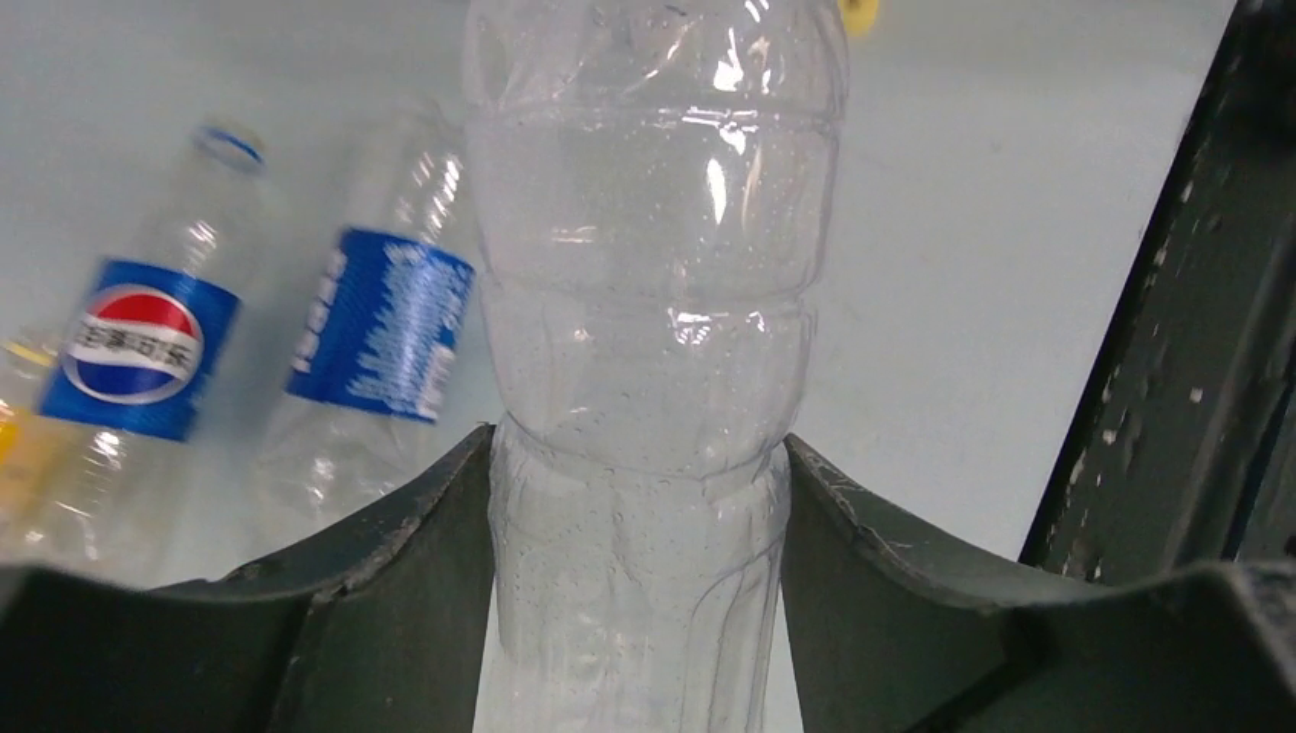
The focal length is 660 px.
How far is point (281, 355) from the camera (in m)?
0.34
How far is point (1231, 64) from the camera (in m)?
0.30
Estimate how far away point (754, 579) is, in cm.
12.5
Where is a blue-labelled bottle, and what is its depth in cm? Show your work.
Location: (384, 319)
Endpoints: (308, 315), (452, 361)
Span in the image = sqrt((452 - 308)^2 + (361 - 315)^2) = 151 px
Actual span ≈ 6.3 cm
Distance = focal length * actual span / span in the image = 660 * 6.3 / 151 = 27.5 cm
